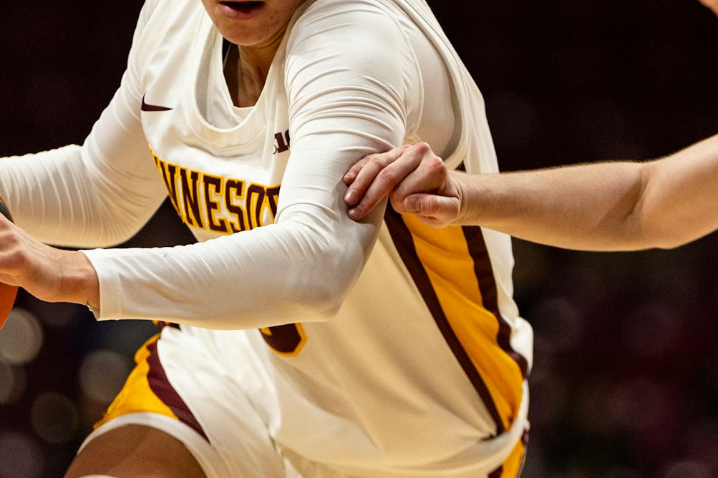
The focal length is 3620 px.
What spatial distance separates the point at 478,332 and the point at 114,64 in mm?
15434

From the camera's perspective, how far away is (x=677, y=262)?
2097cm

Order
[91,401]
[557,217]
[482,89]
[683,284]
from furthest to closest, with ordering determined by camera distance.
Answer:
1. [482,89]
2. [683,284]
3. [91,401]
4. [557,217]

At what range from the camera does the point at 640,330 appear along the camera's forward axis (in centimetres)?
1973

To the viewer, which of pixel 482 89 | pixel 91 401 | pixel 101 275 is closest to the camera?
pixel 101 275

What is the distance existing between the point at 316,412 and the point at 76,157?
820mm

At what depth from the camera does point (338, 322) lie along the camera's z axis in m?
6.91

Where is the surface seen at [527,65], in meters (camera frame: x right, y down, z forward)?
(1.13, -1.17, 24.43)

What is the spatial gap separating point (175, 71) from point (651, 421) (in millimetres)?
11765

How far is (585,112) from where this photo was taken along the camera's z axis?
23315 millimetres

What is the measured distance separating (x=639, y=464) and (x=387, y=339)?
1105 centimetres

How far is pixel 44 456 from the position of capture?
55.4ft

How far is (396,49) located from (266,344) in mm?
952

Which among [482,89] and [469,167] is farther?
[482,89]

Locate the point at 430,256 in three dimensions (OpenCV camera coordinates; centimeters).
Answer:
(14, 3, 692)

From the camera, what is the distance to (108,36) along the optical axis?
23.1 meters

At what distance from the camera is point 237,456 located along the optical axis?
7015 millimetres

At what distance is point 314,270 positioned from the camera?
5.90 meters

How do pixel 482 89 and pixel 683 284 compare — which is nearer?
pixel 683 284

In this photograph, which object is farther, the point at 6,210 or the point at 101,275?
the point at 6,210

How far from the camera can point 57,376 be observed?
1795cm

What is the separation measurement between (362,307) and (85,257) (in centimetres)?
126

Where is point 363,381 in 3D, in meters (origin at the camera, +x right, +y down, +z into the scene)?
(0.01, 0.27, 6.97)
